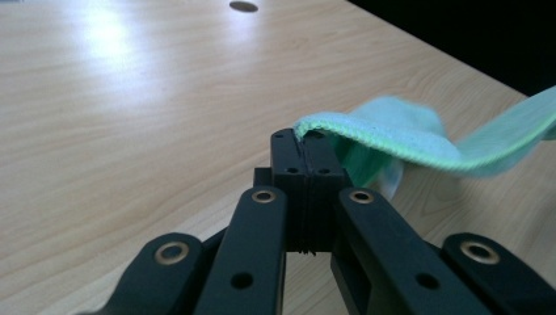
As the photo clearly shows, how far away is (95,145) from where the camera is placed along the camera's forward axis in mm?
229

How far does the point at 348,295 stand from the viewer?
7.2 centimetres

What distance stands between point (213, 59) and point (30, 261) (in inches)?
10.47

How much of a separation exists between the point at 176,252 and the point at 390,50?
49.2cm

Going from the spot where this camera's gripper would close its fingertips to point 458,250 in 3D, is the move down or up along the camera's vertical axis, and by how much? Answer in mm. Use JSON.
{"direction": "down", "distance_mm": 18}

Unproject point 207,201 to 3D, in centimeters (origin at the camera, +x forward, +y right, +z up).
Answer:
(21.4, -5.3, -3.3)

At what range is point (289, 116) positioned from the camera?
30.0cm

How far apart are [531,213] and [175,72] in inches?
15.19

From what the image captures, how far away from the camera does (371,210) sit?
0.072 m

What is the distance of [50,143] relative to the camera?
0.223m

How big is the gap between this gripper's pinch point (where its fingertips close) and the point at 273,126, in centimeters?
17.7

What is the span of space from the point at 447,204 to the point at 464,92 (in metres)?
0.238

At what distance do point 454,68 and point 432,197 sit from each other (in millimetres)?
311

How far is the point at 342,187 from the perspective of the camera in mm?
87

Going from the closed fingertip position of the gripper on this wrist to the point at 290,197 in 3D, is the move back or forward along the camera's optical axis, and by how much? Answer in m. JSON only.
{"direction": "back", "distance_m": 0.023}

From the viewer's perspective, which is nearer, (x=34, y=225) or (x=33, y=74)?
(x=34, y=225)

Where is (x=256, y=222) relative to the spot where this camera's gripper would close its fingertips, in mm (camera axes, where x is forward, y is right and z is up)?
(-44, -15, -13)

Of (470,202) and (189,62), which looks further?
(189,62)

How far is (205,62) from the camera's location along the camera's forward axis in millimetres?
341

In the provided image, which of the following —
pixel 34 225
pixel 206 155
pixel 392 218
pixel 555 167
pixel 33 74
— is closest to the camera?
pixel 392 218

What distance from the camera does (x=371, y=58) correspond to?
43.2cm

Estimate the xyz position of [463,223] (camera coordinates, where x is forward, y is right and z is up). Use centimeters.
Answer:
(24.3, 16.0, -5.7)

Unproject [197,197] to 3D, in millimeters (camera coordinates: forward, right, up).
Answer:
(214, -61, -30)

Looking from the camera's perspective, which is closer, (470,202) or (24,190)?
(24,190)

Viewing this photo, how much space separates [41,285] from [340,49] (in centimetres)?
43.1

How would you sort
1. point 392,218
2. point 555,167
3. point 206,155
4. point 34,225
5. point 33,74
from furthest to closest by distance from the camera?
point 555,167
point 33,74
point 206,155
point 34,225
point 392,218

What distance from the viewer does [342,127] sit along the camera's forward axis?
12.4 centimetres
